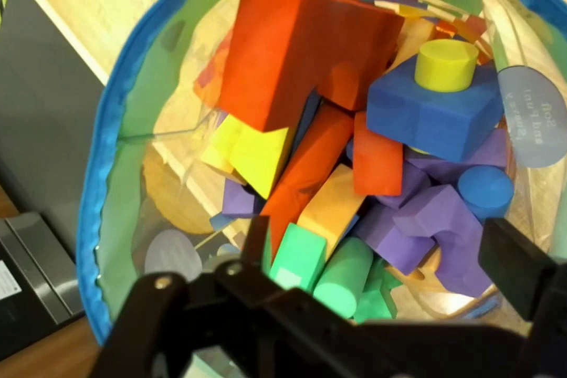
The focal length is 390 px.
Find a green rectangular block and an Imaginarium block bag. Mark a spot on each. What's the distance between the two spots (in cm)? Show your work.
Green rectangular block: pixel (297, 266), depth ≈ 32.7 cm
Imaginarium block bag: pixel (136, 196), depth ≈ 27.8 cm
Gap in the image plane ≈ 13.0 cm
Depth gap = 32.7 - 27.8 = 4.9 cm
Distance = √(gap in the image plane² + depth gap²) = √(13.0² + 4.9²) = 13.9 cm
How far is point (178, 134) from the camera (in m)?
0.292
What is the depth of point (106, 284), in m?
0.263
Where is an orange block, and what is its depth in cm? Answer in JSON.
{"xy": [308, 43], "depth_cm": 20.8}
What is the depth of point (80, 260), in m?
0.249
